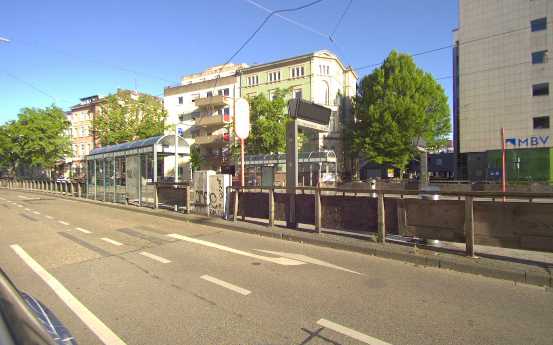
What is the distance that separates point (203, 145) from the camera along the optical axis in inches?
1700

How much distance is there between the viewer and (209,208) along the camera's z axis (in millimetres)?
9162

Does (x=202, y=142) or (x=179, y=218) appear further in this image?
(x=202, y=142)

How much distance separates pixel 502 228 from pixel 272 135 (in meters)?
26.4

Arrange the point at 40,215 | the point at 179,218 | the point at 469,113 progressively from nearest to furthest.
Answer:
the point at 179,218
the point at 40,215
the point at 469,113

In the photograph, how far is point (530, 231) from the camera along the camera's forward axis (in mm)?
4126

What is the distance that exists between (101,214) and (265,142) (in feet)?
67.4

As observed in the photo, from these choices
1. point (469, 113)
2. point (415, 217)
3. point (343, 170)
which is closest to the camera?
point (415, 217)

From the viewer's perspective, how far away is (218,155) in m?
42.8

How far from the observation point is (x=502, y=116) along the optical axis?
31.2 metres

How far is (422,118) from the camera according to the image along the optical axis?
1113 inches

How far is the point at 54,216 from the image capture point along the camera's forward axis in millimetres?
11004

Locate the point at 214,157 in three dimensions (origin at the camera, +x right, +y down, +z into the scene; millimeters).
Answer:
(-8165, -1933, 40834)

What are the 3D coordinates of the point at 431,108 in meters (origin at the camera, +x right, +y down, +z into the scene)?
(16.89, -6.53, 30.47)

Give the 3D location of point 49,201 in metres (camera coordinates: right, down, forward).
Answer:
(-13.40, 1.78, 17.31)

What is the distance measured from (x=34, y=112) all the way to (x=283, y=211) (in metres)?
65.9

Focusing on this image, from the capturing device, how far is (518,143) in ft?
99.4

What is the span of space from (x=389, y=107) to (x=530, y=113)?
48.7 feet

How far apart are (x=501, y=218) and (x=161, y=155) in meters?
12.3

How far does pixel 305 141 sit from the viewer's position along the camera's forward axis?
1417 inches

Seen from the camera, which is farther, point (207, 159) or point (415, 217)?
point (207, 159)

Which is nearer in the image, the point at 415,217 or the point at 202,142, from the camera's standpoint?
the point at 415,217

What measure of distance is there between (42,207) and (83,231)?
8860 mm
